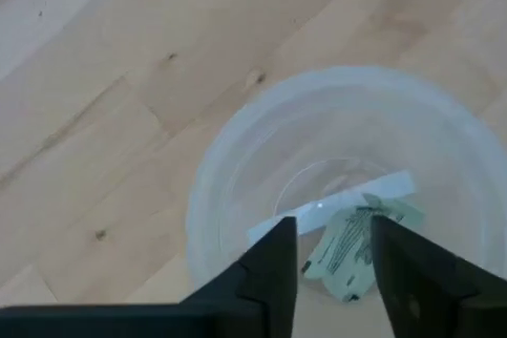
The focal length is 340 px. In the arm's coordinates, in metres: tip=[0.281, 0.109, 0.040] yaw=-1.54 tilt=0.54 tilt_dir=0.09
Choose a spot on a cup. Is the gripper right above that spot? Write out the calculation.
Cup: pixel (213, 185)
Spot straight below the gripper: (326, 228)
Gap right in the image ≈ -0.042 m
Gap up in the image ≈ 0.014 m
Image right, in the arm's axes = (cos(yaw), sin(yaw)) = (cos(-1.54), sin(-1.54)) = (0.031, -1.000)
Image up, in the arm's axes = (-sin(yaw), cos(yaw)) = (1.000, 0.031)
Move = gap right · image right + gap up · image up = -0.042 · (0.031, -1.000) + 0.014 · (1.000, 0.031) = (0.013, 0.042) m
New position = tip + move = (0.281, 0.109) + (0.013, 0.042) = (0.294, 0.151) m
Distance to move = √(0.013² + 0.042²) = 0.044 m
Lined up (within 0.02 m)? 0.044 ≥ 0.02, so no
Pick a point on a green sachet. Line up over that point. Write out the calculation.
Green sachet: pixel (355, 250)
Spot straight below the gripper: (326, 228)
Gap right in the image ≈ 0.013 m
Gap up in the image ≈ -0.010 m
Image right, in the arm's axes = (cos(yaw), sin(yaw)) = (cos(-1.54), sin(-1.54)) = (0.031, -1.000)
Image up, in the arm's axes = (-sin(yaw), cos(yaw)) = (1.000, 0.031)
Move = gap right · image right + gap up · image up = 0.013 · (0.031, -1.000) + (-0.010) · (1.000, 0.031) = (-0.010, -0.013) m
New position = tip + move = (0.281, 0.109) + (-0.010, -0.013) = (0.271, 0.096) m
Distance to move = √((-0.010)² + (-0.013)²) = 0.016 m
Already lined up (within 0.02 m)? 0.016 < 0.02, so yes
